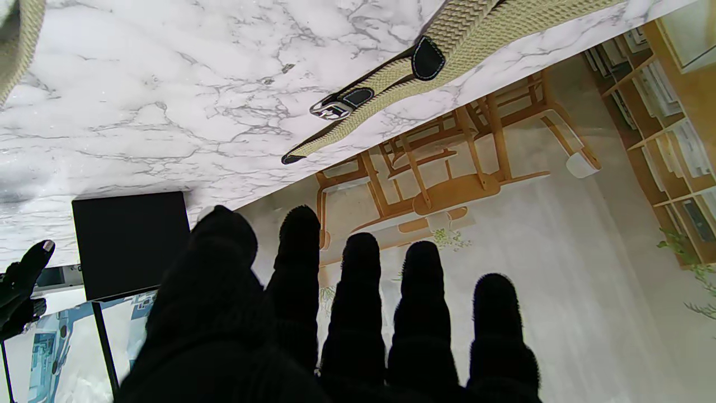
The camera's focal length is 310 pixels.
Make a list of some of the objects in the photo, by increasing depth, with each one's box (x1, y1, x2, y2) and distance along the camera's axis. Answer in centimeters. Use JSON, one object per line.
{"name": "beige woven belt", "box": [282, 0, 625, 164], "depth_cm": 26.0}
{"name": "book", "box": [682, 200, 716, 242], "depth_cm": 50.9}
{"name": "green plant", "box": [657, 228, 716, 320], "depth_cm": 51.2}
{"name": "wooden bookshelf", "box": [584, 22, 716, 263], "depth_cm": 52.4}
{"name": "book", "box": [655, 135, 684, 178], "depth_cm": 53.6}
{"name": "book", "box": [601, 39, 627, 66], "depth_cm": 57.5}
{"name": "wooden chair", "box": [468, 69, 601, 177], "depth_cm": 61.6}
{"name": "green plant", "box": [432, 228, 472, 251], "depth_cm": 64.2}
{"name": "green plant", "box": [319, 285, 336, 317], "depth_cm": 71.5}
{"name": "wooden chair", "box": [315, 156, 370, 250], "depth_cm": 76.0}

